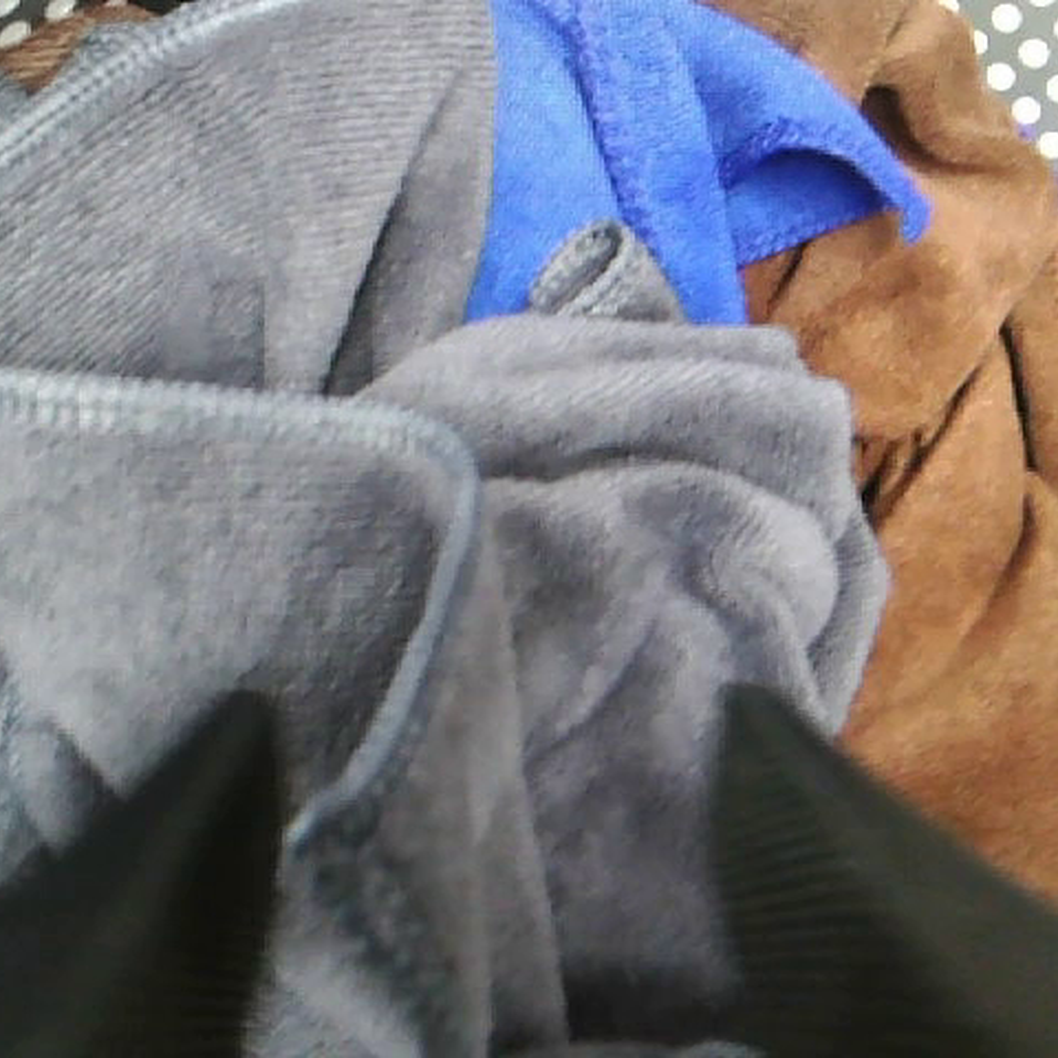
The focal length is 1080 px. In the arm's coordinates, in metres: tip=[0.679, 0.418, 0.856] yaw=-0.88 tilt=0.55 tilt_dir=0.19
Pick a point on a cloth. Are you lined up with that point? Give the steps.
Cloth: at (662, 115)
Going straight down, the gripper lands at: (493, 766)
Gap right in the picture ≈ 0.048 m
Gap up in the picture ≈ 0.108 m
Picture right, in the arm's axes = (cos(yaw), sin(yaw)) = (cos(-0.88), sin(-0.88)) = (0.637, -0.771)
Picture up, in the arm's axes = (-sin(yaw), cos(yaw)) = (0.771, 0.637)
Move = gap right * picture right + gap up * picture up = 0.048 * (0.637, -0.771) + 0.108 * (0.771, 0.637) = (0.114, 0.032) m
Goal = tip + move = (0.679, 0.418) + (0.114, 0.032) = (0.793, 0.450) m
Distance to move = sqrt(0.114^2 + 0.032^2) = 0.118 m
Lined up (within 0.02 m)? 0.118 >= 0.02, so no
